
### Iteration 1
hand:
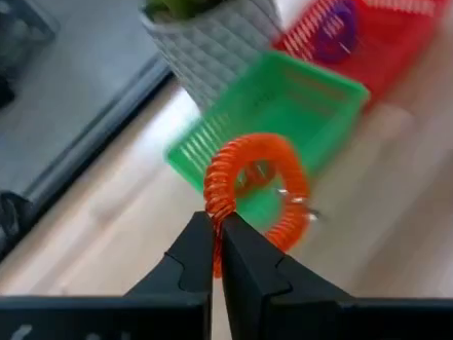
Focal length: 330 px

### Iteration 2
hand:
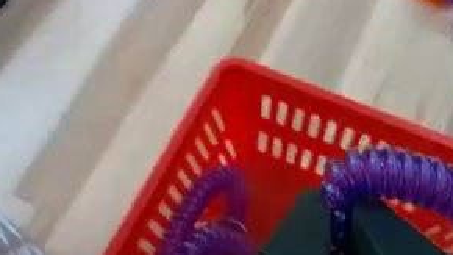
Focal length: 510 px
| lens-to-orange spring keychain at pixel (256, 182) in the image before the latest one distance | 33cm |
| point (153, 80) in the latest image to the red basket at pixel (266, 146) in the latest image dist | 7cm |

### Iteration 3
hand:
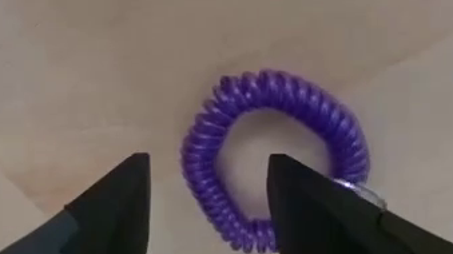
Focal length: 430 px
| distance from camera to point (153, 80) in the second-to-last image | 27cm |
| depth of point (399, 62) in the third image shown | 12cm |
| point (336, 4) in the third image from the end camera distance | 38cm |
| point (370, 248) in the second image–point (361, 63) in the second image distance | 21cm |
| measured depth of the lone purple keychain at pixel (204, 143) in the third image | 12cm |
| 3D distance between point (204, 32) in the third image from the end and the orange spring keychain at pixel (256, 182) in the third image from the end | 15cm |
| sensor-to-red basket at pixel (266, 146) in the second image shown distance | 23cm |
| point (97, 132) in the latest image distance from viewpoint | 13cm |
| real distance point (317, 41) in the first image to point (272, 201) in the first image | 19cm |
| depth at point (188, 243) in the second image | 19cm |
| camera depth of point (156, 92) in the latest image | 12cm |
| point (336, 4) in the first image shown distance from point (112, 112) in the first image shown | 31cm |
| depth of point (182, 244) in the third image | 15cm |
